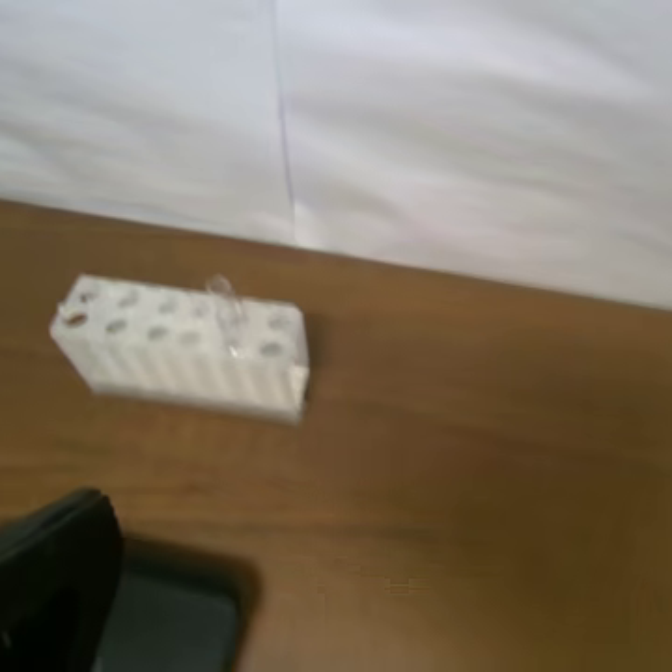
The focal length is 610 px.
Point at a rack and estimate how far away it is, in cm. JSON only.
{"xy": [182, 346], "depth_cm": 45.2}
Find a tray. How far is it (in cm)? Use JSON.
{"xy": [172, 607], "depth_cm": 42.0}
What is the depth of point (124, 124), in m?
0.534
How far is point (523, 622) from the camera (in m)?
0.437
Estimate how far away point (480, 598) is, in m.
0.445
